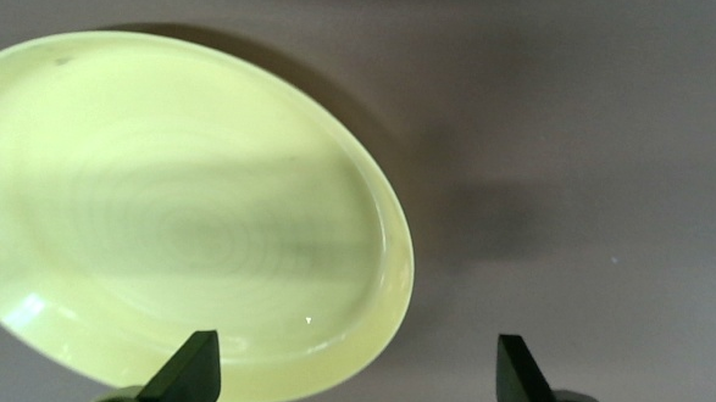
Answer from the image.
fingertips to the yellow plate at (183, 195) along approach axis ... 1.1 inches.
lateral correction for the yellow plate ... 2.8 inches left.
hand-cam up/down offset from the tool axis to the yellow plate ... 1.9 inches up.
